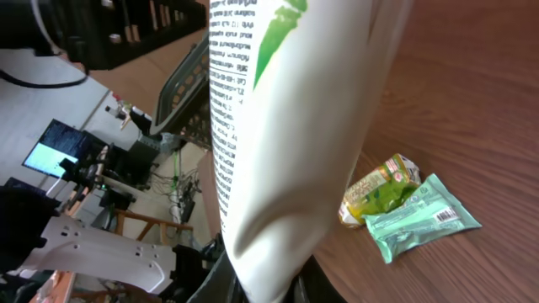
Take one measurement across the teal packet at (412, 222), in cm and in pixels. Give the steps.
True size ≈ 12.1 cm
Edge pixels: (375, 242), (457, 200)
Apparent size = sqrt((457 - 375)^2 + (242 - 200)^2) = 92 px
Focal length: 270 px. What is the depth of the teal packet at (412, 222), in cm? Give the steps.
Distance = focal length * true size / apparent size = 270 * 12.1 / 92 = 35.5 cm
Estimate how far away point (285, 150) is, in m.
0.063
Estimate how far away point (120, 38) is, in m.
0.186
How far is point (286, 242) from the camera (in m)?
0.069
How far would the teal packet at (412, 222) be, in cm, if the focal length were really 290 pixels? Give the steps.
Distance = focal length * true size / apparent size = 290 * 12.1 / 92 = 38.1 cm
